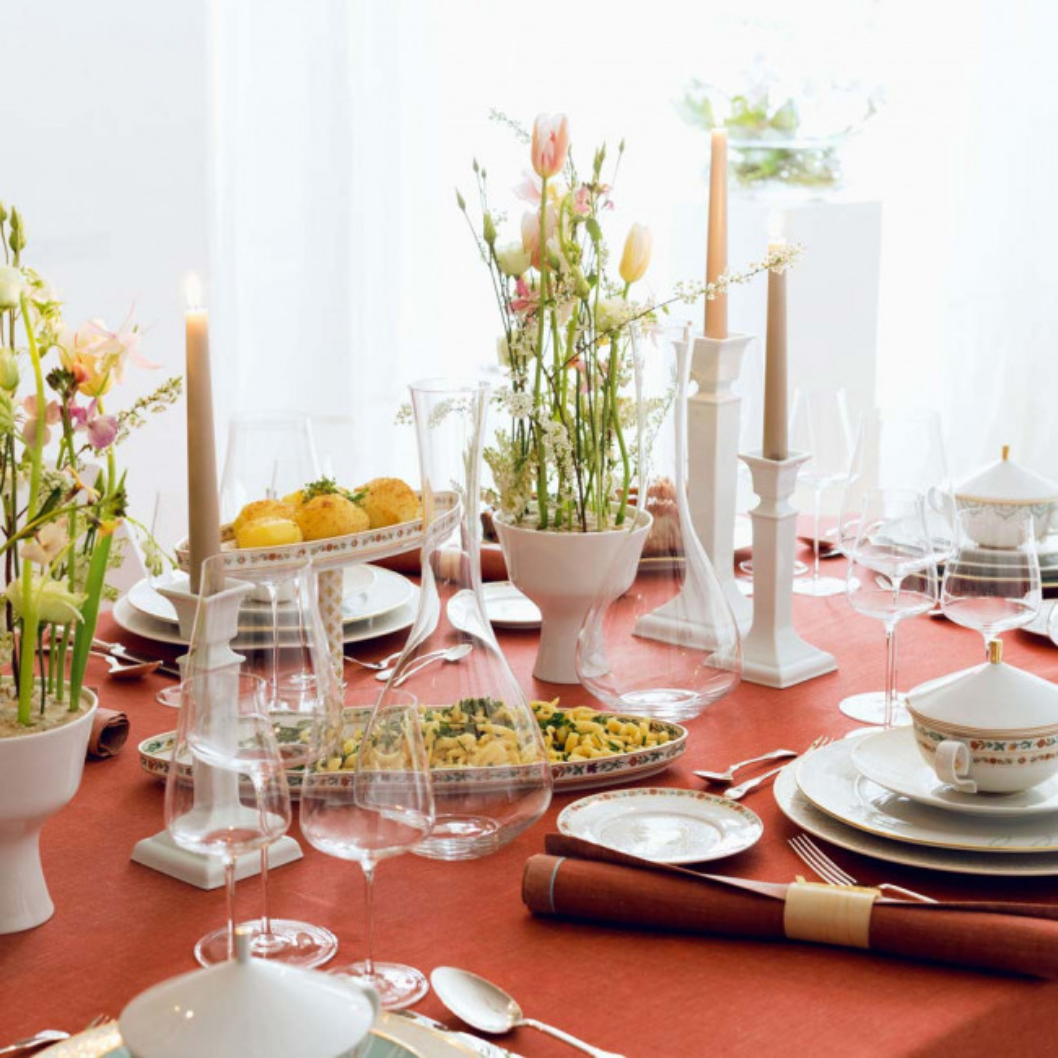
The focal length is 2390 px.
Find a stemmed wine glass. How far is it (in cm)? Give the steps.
Location: (280, 705)
Edges: (271, 562), (300, 966)
Apparent size = √((300 - 271)² + (966 - 562)²) = 405 px
Real size ≈ 24.6 cm
Depth = focal length × real size / apparent size = 2390 × 24.6 / 405 = 145.2 cm
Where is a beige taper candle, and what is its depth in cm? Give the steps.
Location: (201, 443)
Edges: (191, 287), (197, 590)
Apparent size = √((197 - 191)² + (590 - 287)²) = 303 px
Real size ≈ 18.3 cm
Depth = focal length × real size / apparent size = 2390 × 18.3 / 303 = 144.3 cm
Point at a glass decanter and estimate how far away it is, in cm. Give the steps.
Location: (466, 650)
Edges: (437, 380), (482, 855)
Apparent size = √((482 - 437)² + (855 - 380)²) = 477 px
Real size ≈ 30.7 cm
Depth = focal length × real size / apparent size = 2390 × 30.7 / 477 = 153.8 cm
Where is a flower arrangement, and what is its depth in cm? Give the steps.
Location: (568, 336)
Edges: (565, 118), (568, 528)
Apparent size = √((568 - 565)² + (528 - 118)²) = 410 px
Real size ≈ 31.1 cm
Depth = focal length × real size / apparent size = 2390 × 31.1 / 410 = 181.3 cm
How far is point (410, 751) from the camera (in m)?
1.33
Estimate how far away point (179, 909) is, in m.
1.45
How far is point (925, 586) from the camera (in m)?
1.78
